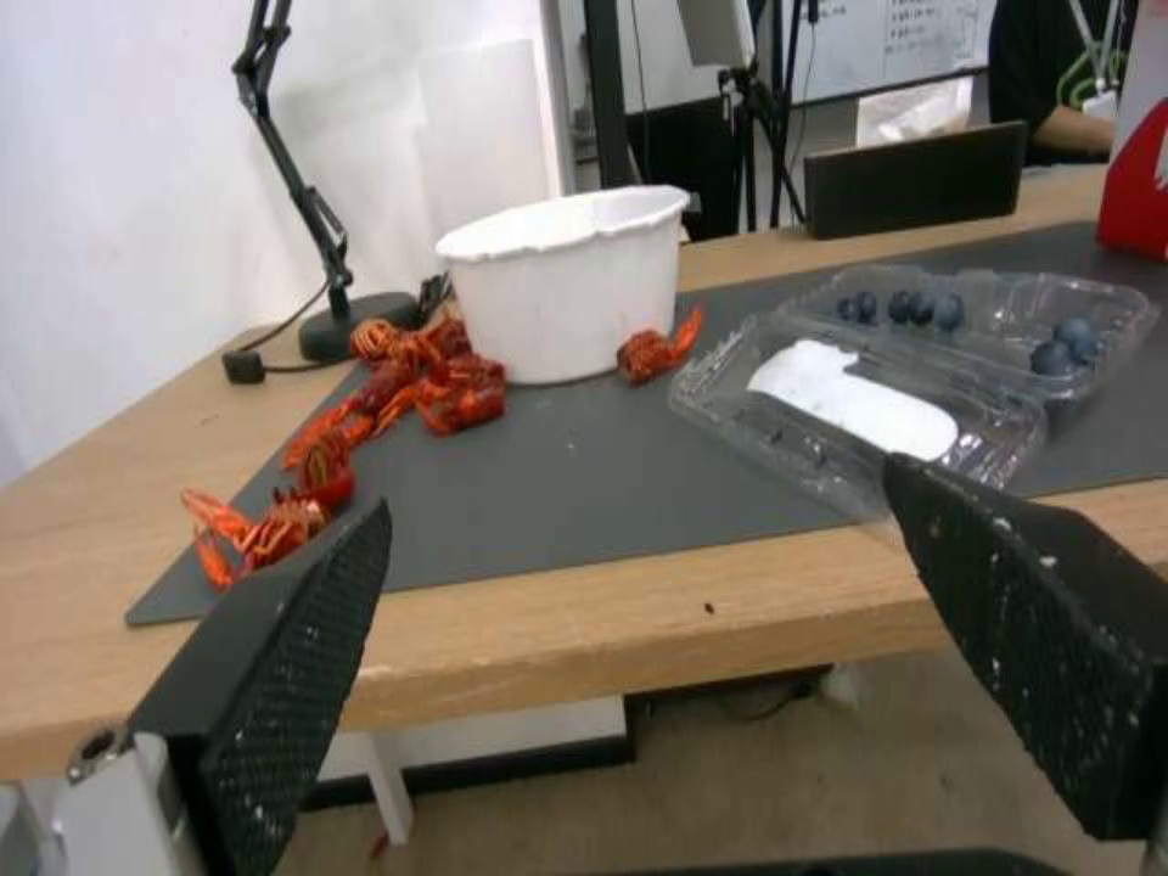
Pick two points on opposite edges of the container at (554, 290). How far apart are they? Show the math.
Real size ≈ 18.0 cm
Edge pixels: (461, 309), (676, 267)
Apparent size = √((676 - 461)² + (309 - 267)²) = 219 px
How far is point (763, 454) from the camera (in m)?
0.337
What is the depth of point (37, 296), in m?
0.865
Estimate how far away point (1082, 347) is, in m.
0.324
